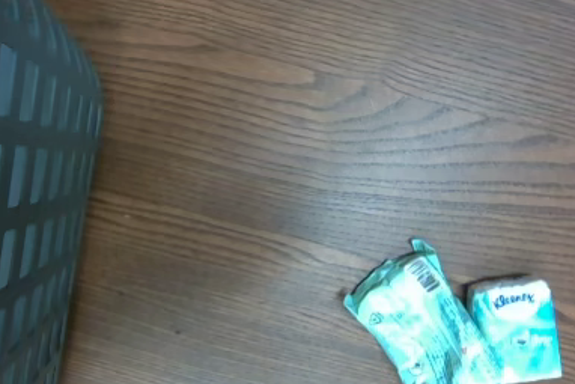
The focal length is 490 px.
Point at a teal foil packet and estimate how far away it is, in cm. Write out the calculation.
Location: (402, 301)
Edges: (390, 358), (462, 308)
Span in pixels = √((462 − 390)² + (358 − 308)²) = 88 px
Actual span ≈ 6.4 cm
Depth = focal length × actual span / span in pixels = 490 × 6.4 / 88 = 35.6 cm
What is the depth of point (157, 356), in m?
0.39
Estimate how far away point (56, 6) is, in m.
0.35
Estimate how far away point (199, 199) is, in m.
0.37
